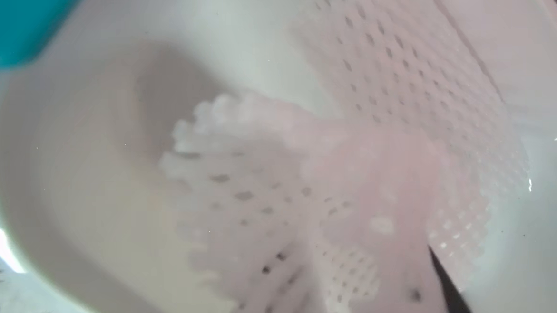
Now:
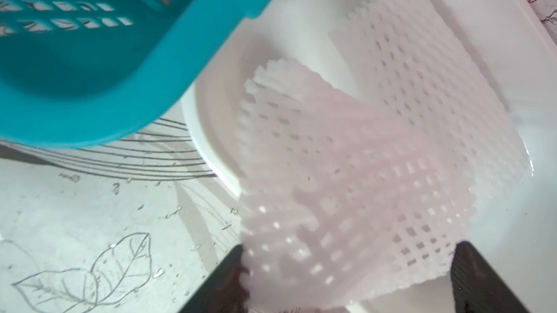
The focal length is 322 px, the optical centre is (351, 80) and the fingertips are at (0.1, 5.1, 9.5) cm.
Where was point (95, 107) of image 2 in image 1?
out of view
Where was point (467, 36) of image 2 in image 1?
[461, 27]
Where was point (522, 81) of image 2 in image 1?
[528, 81]
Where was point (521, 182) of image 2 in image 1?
[519, 196]
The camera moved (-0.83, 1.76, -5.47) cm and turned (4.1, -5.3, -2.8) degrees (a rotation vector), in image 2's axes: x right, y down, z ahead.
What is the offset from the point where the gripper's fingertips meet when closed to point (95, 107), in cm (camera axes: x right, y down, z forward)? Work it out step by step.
In image 1: out of view, so can't triangulate
Estimated depth ≈ 8.8 cm
Right of the camera = (x − centre x) × depth / focal length = (95 − 351) × 8.8 / 322 = -7.0 cm
Down from the camera = (y − centre y) × depth / focal length = (107 − 80) × 8.8 / 322 = 0.7 cm
From the fingertips = (right, down, depth) − fingertips = (-7.0, 0.7, 8.8) − (0.1, 5.1, 9.5) = (-7.1, -4.4, -0.7) cm
Would closing now pinch that exact spot? no
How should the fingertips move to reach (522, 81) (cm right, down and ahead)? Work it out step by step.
In image 1: (528, 81)
Lens distortion: small
Corrected for the turn = (528, 81) rotated by (-4.1, 5.3, 2.8) degrees = (569, 115)
Parallax in x = 569 − 522 = 47 px
Pixels from centre = 569 − 351 = 218 px
Depth = (focal length × move right − pixels from centre × move ahead) / parallax = (322 × (-0.83) − 218 × (-5.47)) / 47 = (-267.26 − (-1192.46)) / 47 = 925.2 / 47 = 19.7 cm
Right of the camera = (x − centre x) × depth / focal length = (522 − 351) × 19.7 / 322 = 10.5 cm
Down from the camera = (y − centre y) × depth / focal length = (81 − 80) × 19.7 / 322 = 0.1 cm
From the fingertips = (right, down, depth) − fingertips = (10.5, 0.1, 19.7) − (0.1, 5.1, 9.5) = (10.4, -5.0, 10.2) cm
Would closing now pinch that exact spot? no
